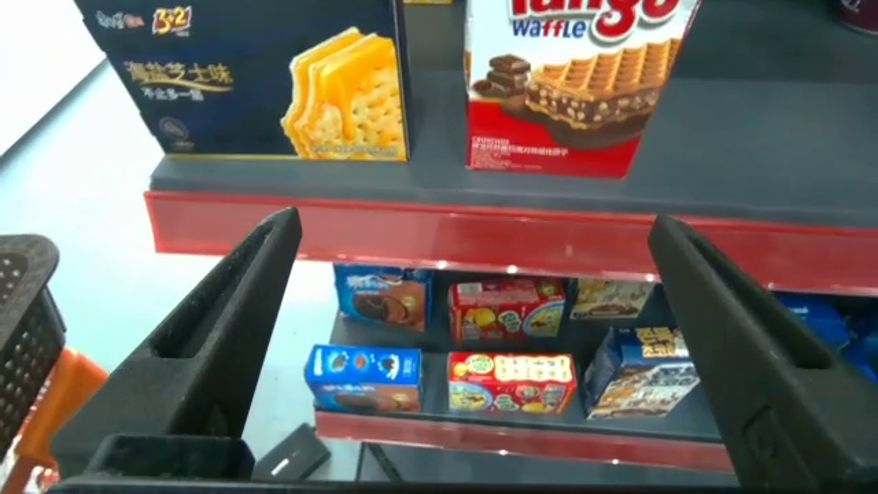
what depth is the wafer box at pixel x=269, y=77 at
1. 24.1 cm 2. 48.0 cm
1.
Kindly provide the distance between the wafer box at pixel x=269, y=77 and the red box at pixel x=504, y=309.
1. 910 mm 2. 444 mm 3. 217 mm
2.
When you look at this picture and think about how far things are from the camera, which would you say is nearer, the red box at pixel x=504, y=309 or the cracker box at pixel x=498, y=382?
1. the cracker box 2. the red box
1.
